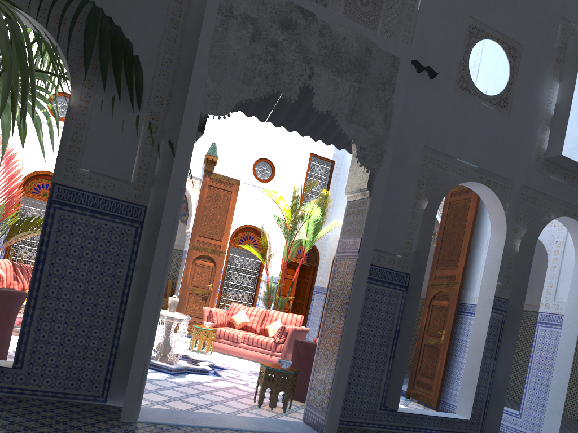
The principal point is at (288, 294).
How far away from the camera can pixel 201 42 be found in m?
2.49

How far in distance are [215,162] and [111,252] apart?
16.7 feet

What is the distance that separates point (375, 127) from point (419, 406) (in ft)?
11.3

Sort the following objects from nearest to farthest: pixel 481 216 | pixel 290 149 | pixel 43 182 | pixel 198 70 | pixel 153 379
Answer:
pixel 198 70 < pixel 153 379 < pixel 481 216 < pixel 43 182 < pixel 290 149

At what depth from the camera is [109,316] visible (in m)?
2.67

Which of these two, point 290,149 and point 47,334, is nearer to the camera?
point 47,334

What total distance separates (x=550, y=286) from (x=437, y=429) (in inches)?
69.5

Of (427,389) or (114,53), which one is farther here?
(427,389)

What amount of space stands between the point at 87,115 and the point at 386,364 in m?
2.38

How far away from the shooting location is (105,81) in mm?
2471

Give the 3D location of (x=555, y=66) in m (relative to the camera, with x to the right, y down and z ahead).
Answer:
(2.09, -1.79, 3.87)

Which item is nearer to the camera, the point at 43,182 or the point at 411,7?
the point at 411,7

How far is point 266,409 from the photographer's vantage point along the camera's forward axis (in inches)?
148

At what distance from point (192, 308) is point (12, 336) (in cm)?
304

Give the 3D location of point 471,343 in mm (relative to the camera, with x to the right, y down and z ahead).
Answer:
(1362, 363, 3689)

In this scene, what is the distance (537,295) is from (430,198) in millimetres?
4538

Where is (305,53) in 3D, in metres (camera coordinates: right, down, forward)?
(0.09, -1.33, 2.72)

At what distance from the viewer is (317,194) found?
1079 centimetres

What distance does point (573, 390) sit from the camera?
638 centimetres

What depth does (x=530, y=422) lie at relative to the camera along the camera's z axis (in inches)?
168

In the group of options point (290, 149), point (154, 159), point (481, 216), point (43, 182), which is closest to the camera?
point (154, 159)

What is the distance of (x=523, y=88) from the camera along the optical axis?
147 inches

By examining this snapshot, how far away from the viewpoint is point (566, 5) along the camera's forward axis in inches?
152
